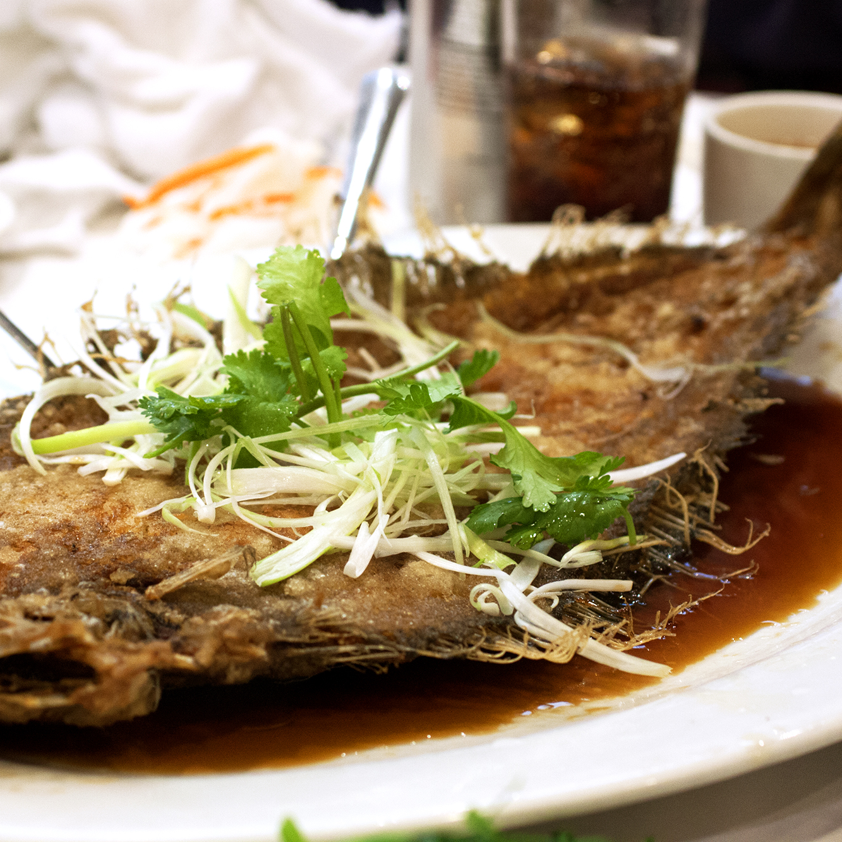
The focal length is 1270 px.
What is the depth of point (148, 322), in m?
0.357
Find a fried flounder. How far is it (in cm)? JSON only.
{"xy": [194, 603], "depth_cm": 28.0}
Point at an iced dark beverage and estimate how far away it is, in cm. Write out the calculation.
Location: (594, 127)
Edges: (509, 219), (664, 51)
Span in pixels = √((664 - 509)² + (219 - 51)²) = 229 px
Physical span ≈ 8.2 cm
Distance = focal length × physical span / span in pixels = 1270 × 8.2 / 229 = 45.5 cm
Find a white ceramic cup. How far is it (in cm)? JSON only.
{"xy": [768, 155], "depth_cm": 44.2}
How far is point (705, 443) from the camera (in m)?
0.336
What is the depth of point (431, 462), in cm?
30.2
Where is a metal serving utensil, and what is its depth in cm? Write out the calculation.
Location: (366, 146)
Edges: (333, 259), (389, 67)
Span in pixels = √((389 - 333)² + (259 - 67)²) = 200 px
Physical span ≈ 6.9 cm
Distance = focal length × physical span / span in pixels = 1270 × 6.9 / 200 = 43.8 cm
